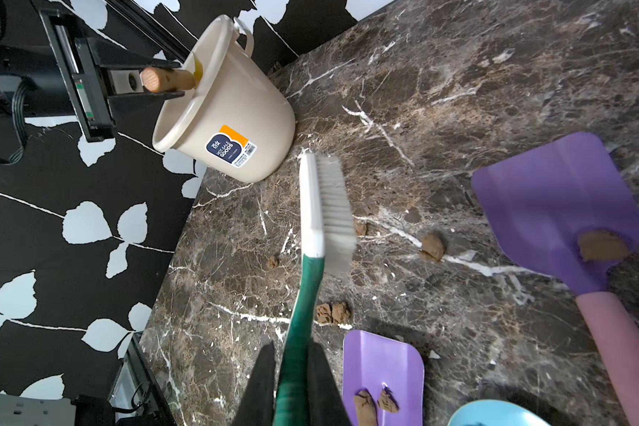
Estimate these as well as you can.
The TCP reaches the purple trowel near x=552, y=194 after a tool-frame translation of 7.5 in to the right, 0.8 in up and 4.1 in forward.
